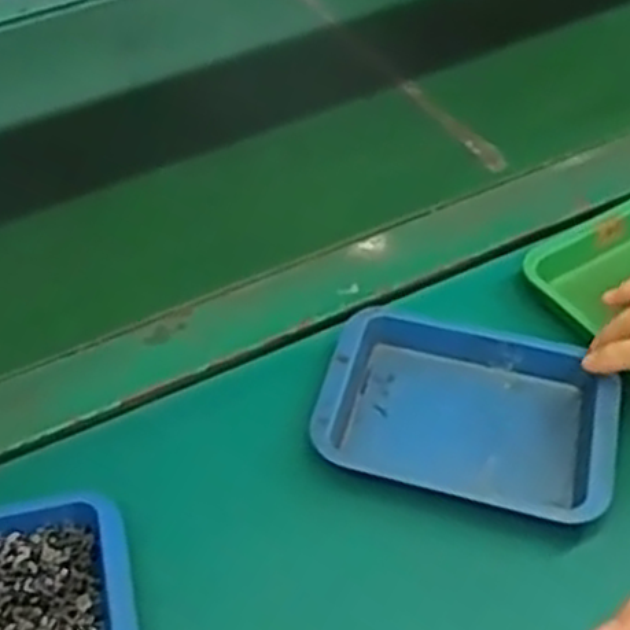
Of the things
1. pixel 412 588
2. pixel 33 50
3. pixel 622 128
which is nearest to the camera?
pixel 412 588

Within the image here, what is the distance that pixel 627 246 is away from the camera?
0.69 meters

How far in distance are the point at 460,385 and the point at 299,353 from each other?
97 millimetres

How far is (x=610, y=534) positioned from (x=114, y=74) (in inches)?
23.07

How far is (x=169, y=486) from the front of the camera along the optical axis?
54.8 centimetres

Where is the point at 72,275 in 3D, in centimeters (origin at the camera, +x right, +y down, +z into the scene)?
(-16.9, -2.8, 68.9)

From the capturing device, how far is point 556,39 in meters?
0.85

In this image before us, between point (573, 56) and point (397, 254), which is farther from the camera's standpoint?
point (573, 56)

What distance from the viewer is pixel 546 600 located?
1.749 ft

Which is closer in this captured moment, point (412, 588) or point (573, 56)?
point (412, 588)

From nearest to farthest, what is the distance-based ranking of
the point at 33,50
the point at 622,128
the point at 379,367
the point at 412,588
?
the point at 412,588, the point at 379,367, the point at 622,128, the point at 33,50

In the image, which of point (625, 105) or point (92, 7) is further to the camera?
point (92, 7)

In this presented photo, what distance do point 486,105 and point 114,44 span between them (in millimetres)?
343

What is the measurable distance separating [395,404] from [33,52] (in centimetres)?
49.4

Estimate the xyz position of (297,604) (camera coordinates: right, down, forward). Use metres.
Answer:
(-0.010, 0.145, 0.519)

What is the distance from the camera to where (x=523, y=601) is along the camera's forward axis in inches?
20.99

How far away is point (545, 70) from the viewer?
82.2 cm

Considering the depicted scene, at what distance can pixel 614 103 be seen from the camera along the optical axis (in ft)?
2.58

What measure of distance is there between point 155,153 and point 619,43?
39.1 centimetres

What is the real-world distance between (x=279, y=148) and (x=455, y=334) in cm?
21.4

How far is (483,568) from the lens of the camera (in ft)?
1.78

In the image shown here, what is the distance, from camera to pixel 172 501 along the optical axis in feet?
1.77

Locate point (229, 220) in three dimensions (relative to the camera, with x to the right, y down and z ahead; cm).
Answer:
(-6.0, -6.6, 69.9)
